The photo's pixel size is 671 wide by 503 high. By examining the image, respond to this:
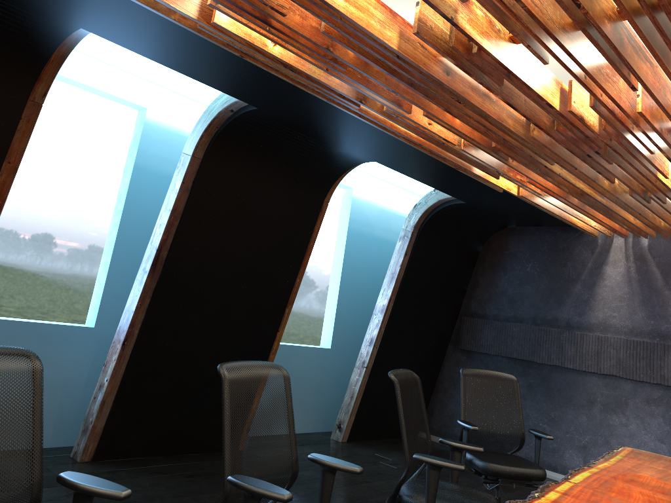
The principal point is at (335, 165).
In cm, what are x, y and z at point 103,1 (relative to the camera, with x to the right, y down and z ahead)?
(-132, -94, 329)

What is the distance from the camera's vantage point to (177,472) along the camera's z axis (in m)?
4.94

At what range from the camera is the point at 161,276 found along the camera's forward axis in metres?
4.99

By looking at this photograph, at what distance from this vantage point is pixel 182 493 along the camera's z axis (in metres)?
4.45

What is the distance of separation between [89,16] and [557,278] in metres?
6.42

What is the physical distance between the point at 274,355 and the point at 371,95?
3491mm

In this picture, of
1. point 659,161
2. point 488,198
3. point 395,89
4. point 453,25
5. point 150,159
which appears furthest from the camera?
point 488,198

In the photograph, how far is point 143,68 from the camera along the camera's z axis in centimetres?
568

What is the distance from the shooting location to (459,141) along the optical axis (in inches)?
183

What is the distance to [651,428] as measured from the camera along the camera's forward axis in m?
6.35

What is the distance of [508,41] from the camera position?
3097 millimetres

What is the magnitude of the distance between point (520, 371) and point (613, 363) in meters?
1.18

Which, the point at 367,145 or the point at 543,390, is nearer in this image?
the point at 367,145

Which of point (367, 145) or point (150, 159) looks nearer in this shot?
point (367, 145)

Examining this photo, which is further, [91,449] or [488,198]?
[488,198]

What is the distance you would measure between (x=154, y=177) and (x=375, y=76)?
11.1 ft

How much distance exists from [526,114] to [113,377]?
156 inches

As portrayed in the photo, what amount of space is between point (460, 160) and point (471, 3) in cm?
238

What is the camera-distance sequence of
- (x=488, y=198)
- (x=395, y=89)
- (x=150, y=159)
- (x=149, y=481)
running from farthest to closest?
(x=488, y=198) > (x=150, y=159) > (x=149, y=481) > (x=395, y=89)

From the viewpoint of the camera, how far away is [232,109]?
16.0ft

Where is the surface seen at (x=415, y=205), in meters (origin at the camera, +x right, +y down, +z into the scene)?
(1.02, 0.52, 7.33)

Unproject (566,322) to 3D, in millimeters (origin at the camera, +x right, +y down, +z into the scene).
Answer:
(2926, 1992, 7279)

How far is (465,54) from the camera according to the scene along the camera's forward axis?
9.93 feet
